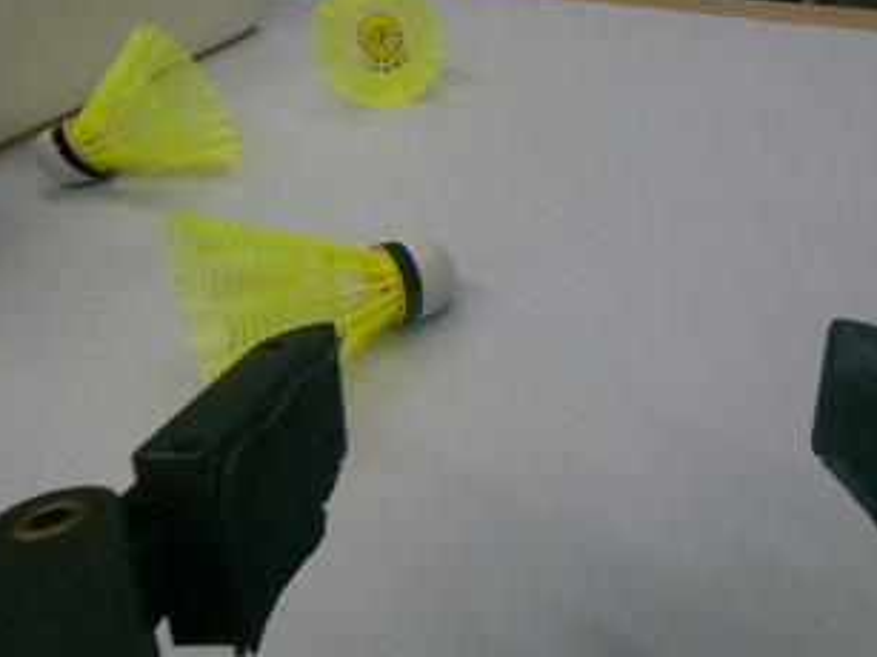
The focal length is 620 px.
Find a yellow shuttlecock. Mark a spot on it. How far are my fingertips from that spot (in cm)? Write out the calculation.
Where the fingertips would meet: at (576, 350), depth ~ 11.2 cm
Yellow shuttlecock: at (378, 41), depth ~ 32.1 cm
Forward = object depth - fingertip depth = 32.1 - 11.2 = 20.9 cm
Right of the fingertips ~ -8.6 cm
Down from the fingertips ~ -14.8 cm
Distance = sqrt(forward**2 + right**2 + down**2) = sqrt(20.9**2 + (-8.6)**2 + (-14.8)**2) = 27.0 cm
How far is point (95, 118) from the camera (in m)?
0.274
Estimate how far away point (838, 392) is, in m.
0.090
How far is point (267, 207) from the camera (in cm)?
26.9
